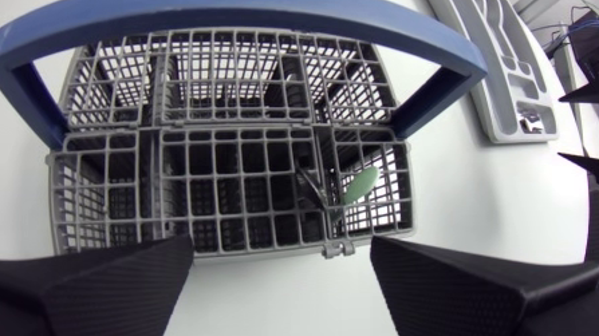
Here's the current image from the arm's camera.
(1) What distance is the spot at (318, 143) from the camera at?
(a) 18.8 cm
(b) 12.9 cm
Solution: (a) 18.8 cm
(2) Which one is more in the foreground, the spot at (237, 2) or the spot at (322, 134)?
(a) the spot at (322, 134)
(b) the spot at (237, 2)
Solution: (b) the spot at (237, 2)
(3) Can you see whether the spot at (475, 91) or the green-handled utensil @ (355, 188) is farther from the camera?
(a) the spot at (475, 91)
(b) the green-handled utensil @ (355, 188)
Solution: (a) the spot at (475, 91)
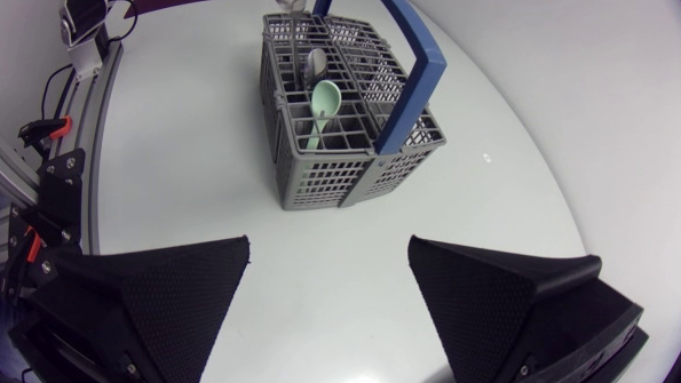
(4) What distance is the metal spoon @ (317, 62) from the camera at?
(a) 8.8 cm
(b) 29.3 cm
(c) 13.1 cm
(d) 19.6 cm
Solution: (d) 19.6 cm
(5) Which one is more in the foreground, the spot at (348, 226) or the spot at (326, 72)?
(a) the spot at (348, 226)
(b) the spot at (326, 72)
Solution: (b) the spot at (326, 72)
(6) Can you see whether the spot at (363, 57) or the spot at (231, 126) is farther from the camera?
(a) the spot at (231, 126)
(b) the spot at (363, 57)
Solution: (a) the spot at (231, 126)
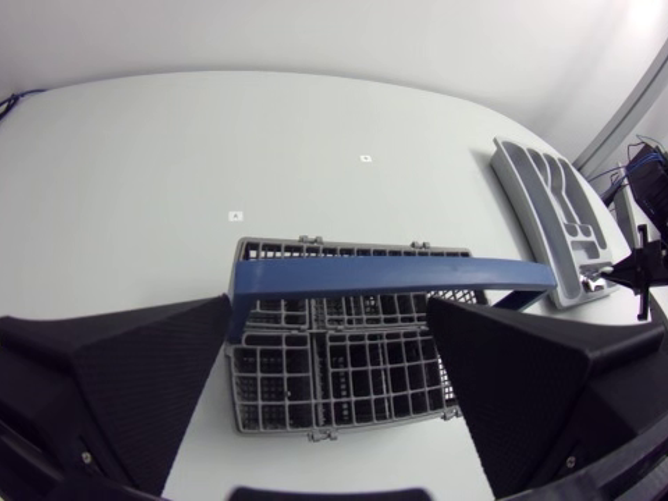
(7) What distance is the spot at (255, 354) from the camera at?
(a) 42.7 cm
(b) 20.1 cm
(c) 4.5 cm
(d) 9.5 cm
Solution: (b) 20.1 cm
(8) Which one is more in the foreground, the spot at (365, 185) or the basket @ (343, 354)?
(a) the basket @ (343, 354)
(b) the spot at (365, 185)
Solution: (a) the basket @ (343, 354)
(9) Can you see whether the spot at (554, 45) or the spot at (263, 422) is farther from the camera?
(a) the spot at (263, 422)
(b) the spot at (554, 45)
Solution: (b) the spot at (554, 45)
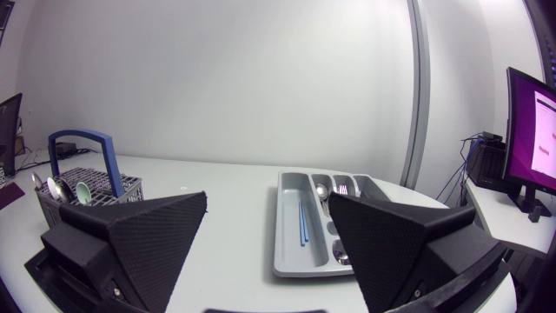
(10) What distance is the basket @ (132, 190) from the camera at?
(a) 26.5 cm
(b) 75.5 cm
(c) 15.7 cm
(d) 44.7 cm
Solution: (a) 26.5 cm
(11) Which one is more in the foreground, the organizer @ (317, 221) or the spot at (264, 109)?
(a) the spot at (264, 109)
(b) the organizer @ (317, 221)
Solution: (b) the organizer @ (317, 221)
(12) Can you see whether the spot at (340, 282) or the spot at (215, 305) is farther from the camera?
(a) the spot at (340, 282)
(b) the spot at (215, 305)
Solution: (a) the spot at (340, 282)
